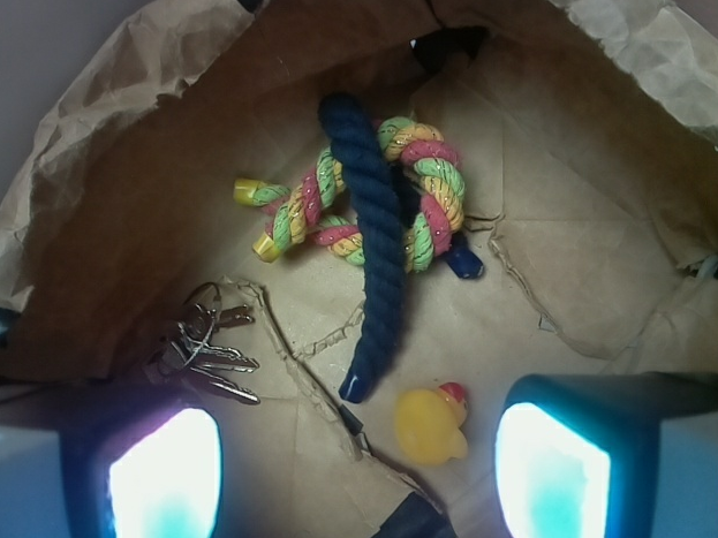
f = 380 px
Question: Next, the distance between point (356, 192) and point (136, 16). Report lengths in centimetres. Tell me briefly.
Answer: ~9.4 cm

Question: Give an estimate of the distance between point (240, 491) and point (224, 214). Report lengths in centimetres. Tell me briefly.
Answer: Just about 13.8 cm.

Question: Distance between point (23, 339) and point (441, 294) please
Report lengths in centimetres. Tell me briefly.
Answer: ~17.2 cm

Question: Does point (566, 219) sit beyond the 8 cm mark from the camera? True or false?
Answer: true

